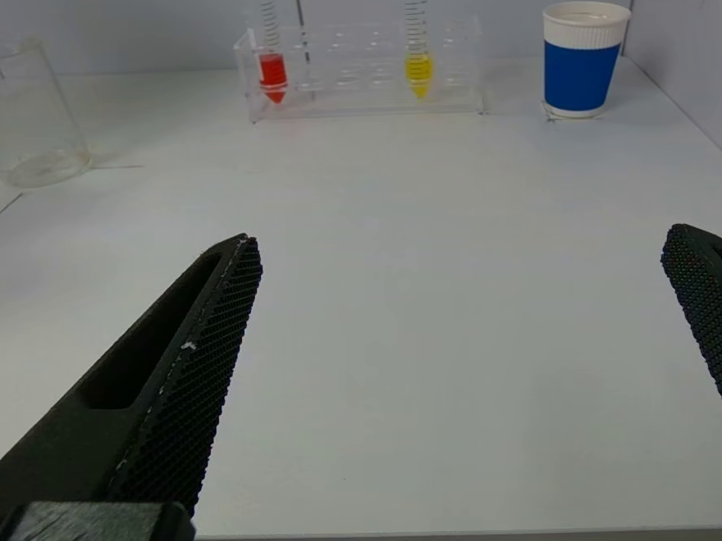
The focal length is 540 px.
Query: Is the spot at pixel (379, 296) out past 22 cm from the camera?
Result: yes
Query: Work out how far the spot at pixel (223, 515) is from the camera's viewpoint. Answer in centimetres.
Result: About 22.9 cm from the camera.
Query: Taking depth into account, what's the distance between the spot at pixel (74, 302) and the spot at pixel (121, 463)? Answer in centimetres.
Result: Somewhere around 31.6 cm.
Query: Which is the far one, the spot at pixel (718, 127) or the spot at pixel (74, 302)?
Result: The farther one is the spot at pixel (718, 127).
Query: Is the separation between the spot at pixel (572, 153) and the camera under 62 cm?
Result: yes
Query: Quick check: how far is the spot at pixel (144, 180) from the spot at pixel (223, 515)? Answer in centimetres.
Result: 33.1 cm
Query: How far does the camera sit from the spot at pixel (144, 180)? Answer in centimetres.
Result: Depth: 47.7 cm.
